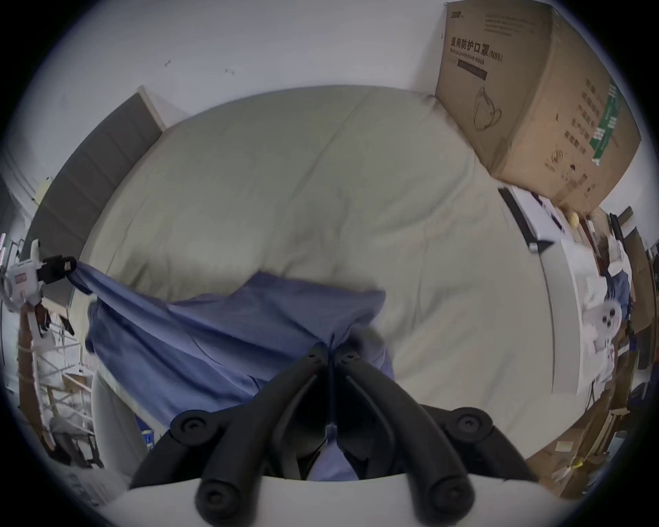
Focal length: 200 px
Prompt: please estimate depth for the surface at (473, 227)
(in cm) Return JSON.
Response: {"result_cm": 26.2}

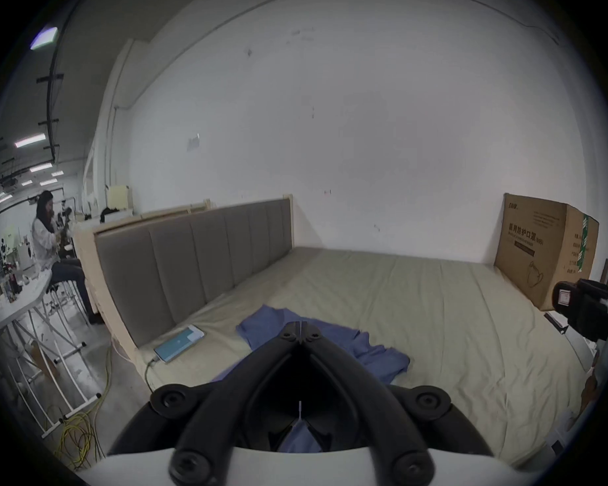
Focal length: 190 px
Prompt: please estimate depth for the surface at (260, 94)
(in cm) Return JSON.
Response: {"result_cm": 114.9}

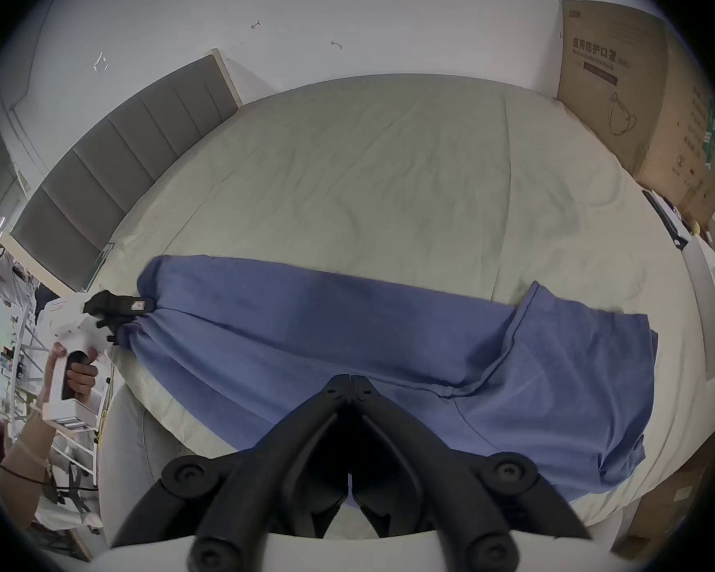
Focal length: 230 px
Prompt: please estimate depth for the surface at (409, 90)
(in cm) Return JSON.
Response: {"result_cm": 48.6}

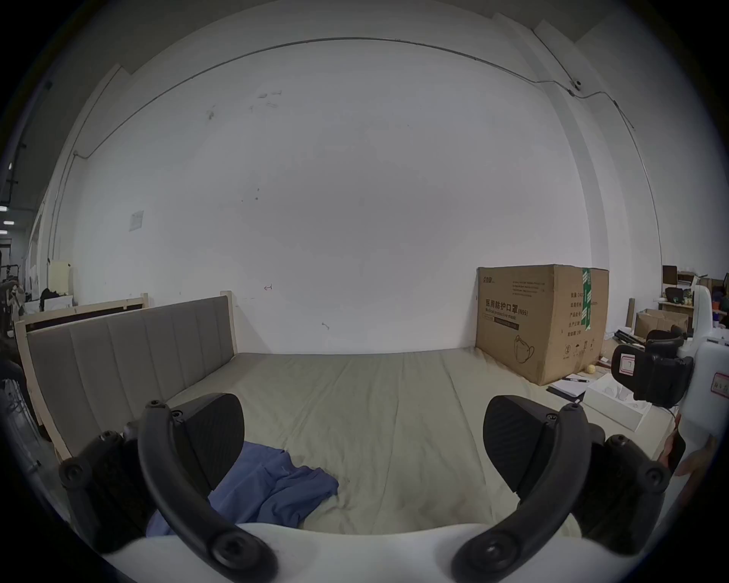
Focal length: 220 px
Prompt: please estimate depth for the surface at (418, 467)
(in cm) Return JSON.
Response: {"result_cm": 37.4}

